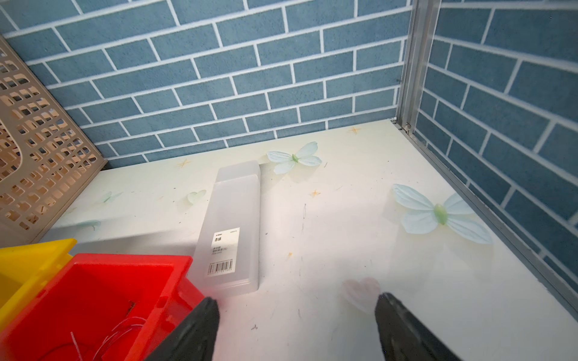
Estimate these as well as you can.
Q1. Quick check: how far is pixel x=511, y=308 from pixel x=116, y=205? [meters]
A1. 0.563

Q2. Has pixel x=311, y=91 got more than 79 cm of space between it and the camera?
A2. no

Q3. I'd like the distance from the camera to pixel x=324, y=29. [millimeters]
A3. 353

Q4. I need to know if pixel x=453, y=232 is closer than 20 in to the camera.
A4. yes

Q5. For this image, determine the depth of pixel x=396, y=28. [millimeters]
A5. 347

